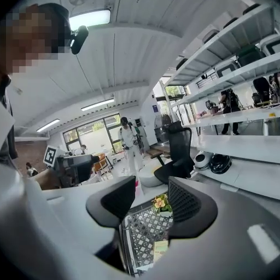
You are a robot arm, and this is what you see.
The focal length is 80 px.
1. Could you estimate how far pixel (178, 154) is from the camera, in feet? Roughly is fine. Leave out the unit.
4
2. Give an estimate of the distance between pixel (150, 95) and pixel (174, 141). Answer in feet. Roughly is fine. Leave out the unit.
14
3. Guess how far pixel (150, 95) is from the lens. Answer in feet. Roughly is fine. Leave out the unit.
15
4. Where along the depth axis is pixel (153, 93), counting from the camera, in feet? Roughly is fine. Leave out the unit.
15
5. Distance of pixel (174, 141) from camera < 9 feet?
yes
